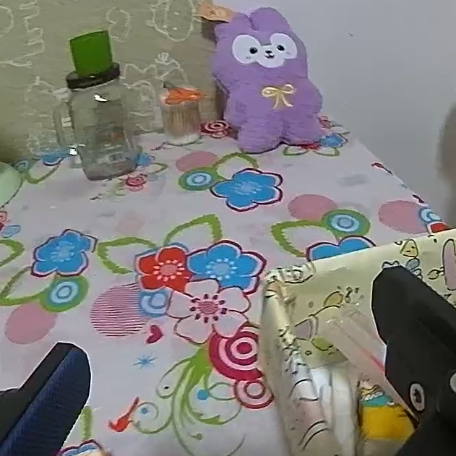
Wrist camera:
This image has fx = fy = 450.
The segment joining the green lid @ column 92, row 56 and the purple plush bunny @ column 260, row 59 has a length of 22 cm.
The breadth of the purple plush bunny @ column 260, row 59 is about 12 cm.
